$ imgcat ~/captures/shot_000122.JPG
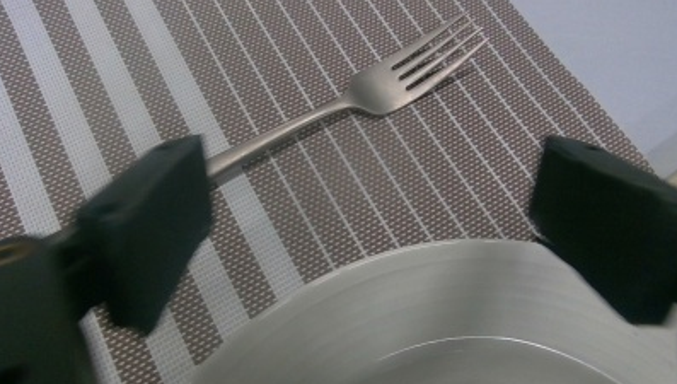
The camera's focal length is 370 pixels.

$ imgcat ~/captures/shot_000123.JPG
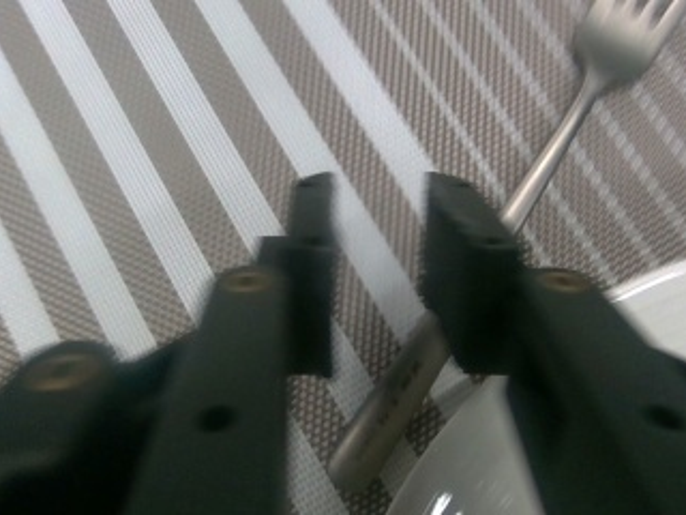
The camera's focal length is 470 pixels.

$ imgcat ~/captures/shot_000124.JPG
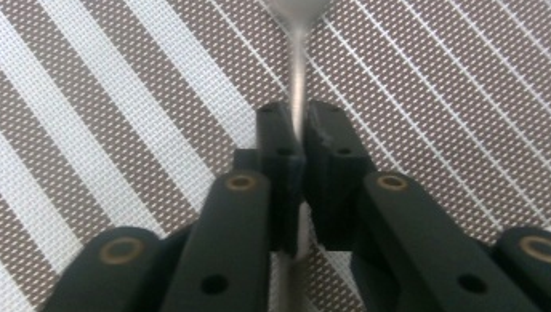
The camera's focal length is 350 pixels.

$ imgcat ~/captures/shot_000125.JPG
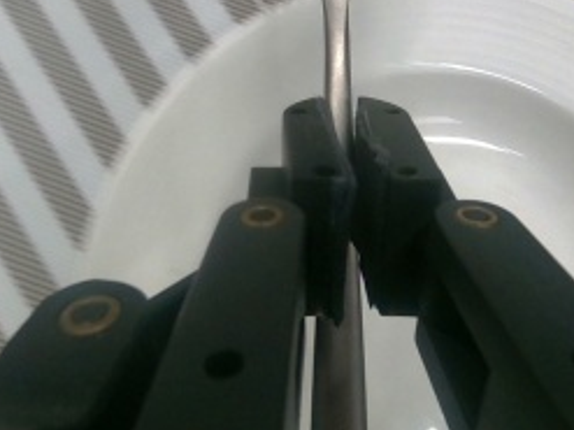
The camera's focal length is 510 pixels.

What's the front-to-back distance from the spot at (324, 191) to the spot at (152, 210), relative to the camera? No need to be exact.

6 cm more distance.

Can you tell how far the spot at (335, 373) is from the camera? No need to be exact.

Roughly 9 cm from the viewpoint.

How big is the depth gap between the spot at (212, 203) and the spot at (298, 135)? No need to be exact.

My estimate is 5 cm.

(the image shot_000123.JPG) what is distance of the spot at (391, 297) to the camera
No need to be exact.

About 12 cm from the camera.

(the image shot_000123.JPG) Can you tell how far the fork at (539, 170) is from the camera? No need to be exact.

Its depth is about 13 cm.

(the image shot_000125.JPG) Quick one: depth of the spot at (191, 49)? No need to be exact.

18 cm from the camera.

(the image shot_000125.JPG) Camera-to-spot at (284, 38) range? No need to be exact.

That's 15 cm.

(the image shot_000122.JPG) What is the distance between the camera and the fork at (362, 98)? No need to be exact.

Around 16 cm.

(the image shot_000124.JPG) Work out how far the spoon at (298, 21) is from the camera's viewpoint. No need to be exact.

Its depth is about 11 cm.

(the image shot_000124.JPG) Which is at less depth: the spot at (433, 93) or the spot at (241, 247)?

Closer: the spot at (241, 247)

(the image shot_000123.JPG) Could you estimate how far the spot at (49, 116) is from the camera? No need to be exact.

It's roughly 13 cm from the lens.

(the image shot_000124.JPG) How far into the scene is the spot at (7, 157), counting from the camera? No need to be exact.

It's roughly 11 cm from the lens.

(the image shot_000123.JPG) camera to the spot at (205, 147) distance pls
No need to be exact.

It's roughly 13 cm from the lens.

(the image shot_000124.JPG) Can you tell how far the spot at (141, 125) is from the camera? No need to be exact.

Roughly 11 cm.

